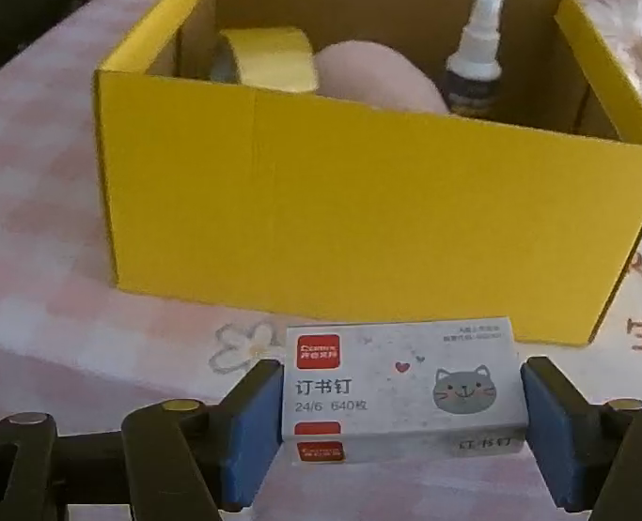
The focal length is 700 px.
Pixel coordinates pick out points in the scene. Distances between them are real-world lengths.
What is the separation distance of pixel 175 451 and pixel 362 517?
25.3cm

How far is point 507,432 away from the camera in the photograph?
13.2 cm

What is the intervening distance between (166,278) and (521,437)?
0.22 m

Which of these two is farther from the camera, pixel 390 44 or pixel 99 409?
pixel 390 44

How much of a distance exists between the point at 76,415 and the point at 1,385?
42 millimetres

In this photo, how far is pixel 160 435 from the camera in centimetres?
9.5

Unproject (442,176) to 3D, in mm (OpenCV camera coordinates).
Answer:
(47, -32, 268)

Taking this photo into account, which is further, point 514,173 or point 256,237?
point 256,237

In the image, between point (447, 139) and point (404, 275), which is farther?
point (404, 275)

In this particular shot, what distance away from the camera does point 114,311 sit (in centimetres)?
31.8

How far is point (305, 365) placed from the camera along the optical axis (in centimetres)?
14.8

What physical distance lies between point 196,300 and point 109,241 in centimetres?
5.0

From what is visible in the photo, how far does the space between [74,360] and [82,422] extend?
0.04 metres

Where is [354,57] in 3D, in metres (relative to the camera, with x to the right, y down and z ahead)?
(0.018, -0.115, 0.388)

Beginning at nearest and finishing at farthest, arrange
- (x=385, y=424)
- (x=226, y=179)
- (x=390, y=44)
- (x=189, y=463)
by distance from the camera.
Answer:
(x=189, y=463)
(x=385, y=424)
(x=226, y=179)
(x=390, y=44)

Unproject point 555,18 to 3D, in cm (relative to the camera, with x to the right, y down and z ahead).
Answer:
(14.9, -15.6, 41.5)

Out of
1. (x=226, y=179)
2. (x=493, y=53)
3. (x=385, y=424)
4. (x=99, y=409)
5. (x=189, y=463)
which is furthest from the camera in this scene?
(x=493, y=53)

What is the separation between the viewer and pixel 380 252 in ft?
0.97

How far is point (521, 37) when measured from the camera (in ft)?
1.41

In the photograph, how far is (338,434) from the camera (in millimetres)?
134

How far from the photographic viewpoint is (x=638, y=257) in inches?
15.27

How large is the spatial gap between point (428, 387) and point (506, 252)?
0.16 m

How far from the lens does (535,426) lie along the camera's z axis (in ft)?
0.41
